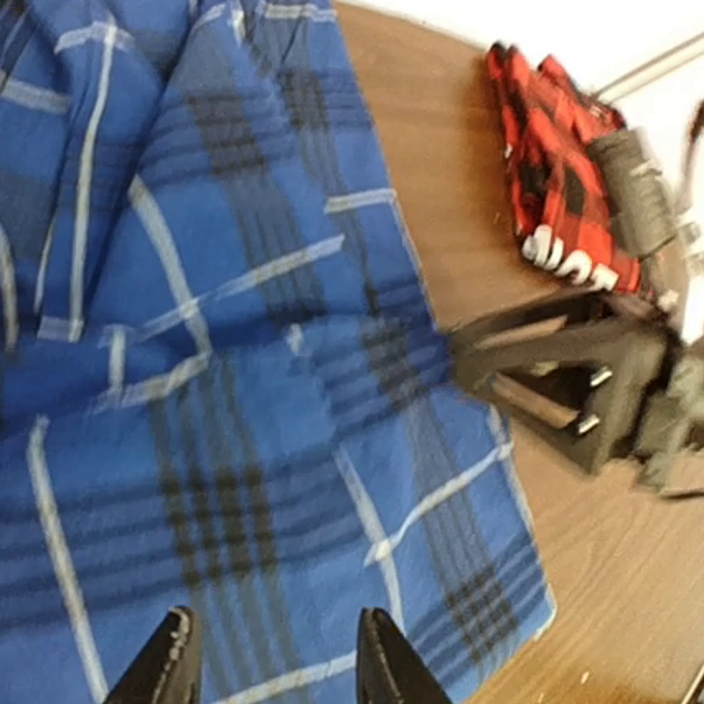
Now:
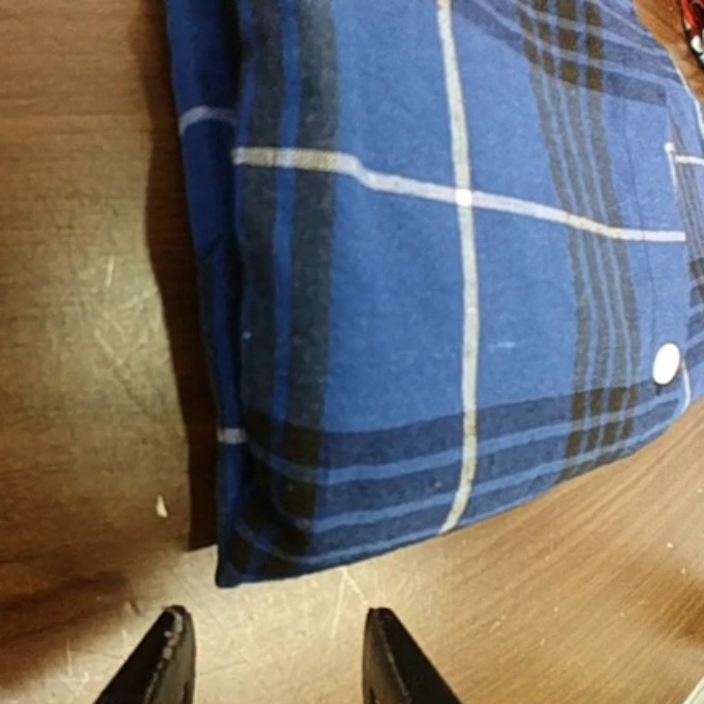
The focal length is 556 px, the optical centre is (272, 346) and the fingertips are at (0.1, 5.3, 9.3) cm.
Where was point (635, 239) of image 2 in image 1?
[318, 679]
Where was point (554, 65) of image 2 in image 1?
[222, 567]
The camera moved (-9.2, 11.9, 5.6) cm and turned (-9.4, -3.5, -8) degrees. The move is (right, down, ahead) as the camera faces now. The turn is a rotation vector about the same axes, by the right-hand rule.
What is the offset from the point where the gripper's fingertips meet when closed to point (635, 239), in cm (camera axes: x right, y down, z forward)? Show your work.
Match in image 1: (318, 679)
Lens distortion: too large to triangulate
Depth ≈ 13.6 cm
Right of the camera ≈ 10.5 cm
Down from the camera ≈ -3.1 cm
From the fingertips = (right, down, depth) - fingertips = (10.5, -3.1, 13.6) - (0.1, 5.3, 9.3) = (10.4, -8.4, 4.3) cm
Between the fingers? no
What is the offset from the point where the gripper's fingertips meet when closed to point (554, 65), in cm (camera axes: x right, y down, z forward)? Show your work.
Match in image 1: (222, 567)
Lens distortion: too large to triangulate
Depth ≈ 12.8 cm
Right of the camera ≈ 7.9 cm
Down from the camera ≈ -7.9 cm
From the fingertips = (right, down, depth) - fingertips = (7.9, -7.9, 12.8) - (0.1, 5.3, 9.3) = (7.8, -13.2, 3.5) cm
Between the fingers? no
